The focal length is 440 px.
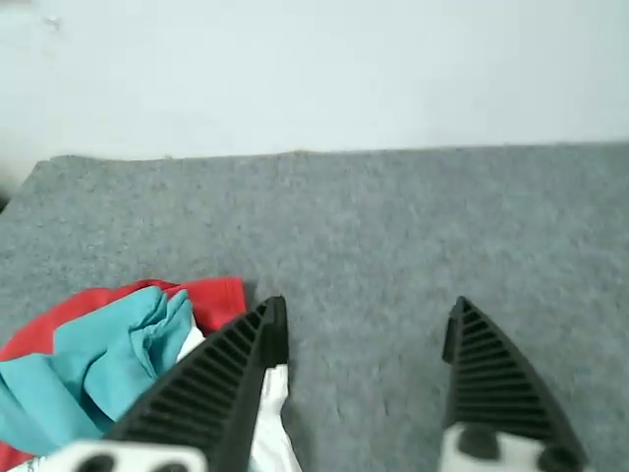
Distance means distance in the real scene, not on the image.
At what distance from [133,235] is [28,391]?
0.813ft

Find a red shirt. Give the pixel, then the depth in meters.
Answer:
[212, 294], 0.413 meters

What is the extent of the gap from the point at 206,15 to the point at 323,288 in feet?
1.001

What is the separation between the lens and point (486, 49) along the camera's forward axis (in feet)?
1.524

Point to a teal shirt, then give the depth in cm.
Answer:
[98,364], 30.7 cm

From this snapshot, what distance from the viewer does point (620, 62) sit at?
1.518ft

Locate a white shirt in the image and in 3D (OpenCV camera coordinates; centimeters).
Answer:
(272,433), at (-3.0, 14.7, 33.4)

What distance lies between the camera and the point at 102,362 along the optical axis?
306mm

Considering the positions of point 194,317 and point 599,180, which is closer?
point 194,317

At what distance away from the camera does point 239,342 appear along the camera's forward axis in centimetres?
11.2

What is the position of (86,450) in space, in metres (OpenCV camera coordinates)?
(-0.037, 0.035, 0.074)

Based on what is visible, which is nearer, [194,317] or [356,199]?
[194,317]

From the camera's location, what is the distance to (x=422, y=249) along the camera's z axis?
0.457 metres

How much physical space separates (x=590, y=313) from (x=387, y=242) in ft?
0.629

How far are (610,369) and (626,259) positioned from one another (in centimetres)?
12.2

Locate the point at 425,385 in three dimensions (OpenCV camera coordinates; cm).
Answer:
(9.2, 12.3, 36.6)

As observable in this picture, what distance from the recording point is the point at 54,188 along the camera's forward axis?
23.20 inches

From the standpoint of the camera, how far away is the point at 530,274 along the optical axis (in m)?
0.423

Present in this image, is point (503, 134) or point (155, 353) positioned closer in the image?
point (155, 353)

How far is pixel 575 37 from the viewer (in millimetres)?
448
